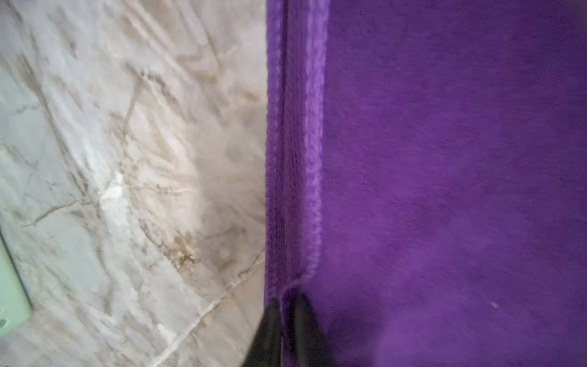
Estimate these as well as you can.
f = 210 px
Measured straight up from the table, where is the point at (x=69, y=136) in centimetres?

0.0 centimetres

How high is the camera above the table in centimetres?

8.2 centimetres

